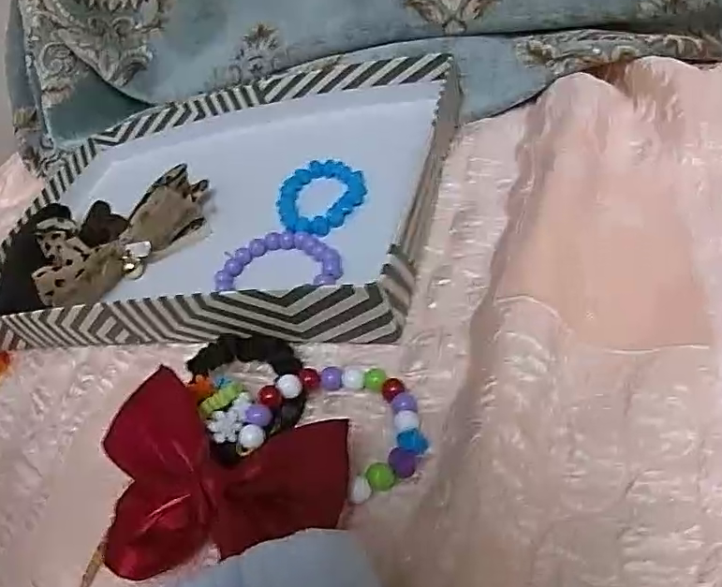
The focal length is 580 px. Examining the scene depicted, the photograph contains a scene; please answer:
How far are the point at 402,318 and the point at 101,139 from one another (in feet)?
1.254

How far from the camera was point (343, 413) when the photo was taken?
0.225 meters

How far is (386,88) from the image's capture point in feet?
1.302

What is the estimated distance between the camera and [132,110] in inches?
21.45

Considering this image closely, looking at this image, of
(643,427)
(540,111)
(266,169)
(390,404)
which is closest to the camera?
(643,427)

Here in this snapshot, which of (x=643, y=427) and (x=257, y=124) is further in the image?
(x=257, y=124)

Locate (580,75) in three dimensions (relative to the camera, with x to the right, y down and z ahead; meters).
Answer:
(0.143, -0.153, 0.348)

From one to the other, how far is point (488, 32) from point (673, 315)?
0.298m

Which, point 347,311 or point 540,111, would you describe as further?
point 540,111

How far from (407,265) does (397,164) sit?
111 mm

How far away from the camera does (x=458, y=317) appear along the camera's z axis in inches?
9.75

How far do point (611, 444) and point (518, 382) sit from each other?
3.9cm

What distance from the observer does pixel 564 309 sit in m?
0.219

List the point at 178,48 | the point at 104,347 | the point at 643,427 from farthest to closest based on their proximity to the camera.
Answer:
the point at 178,48 → the point at 104,347 → the point at 643,427

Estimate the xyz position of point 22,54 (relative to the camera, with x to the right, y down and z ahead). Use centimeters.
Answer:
(-34.1, -28.3, 50.7)

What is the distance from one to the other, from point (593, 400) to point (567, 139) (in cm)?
15.3

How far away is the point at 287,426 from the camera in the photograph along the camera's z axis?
22.3 cm

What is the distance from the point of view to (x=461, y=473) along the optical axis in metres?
0.176

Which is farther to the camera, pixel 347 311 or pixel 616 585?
pixel 347 311

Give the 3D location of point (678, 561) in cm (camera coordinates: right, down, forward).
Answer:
(10.0, 7.4, 14.4)

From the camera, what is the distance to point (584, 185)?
26.6cm

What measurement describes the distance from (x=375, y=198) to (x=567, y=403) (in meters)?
0.169

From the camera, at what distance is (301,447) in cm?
18.7
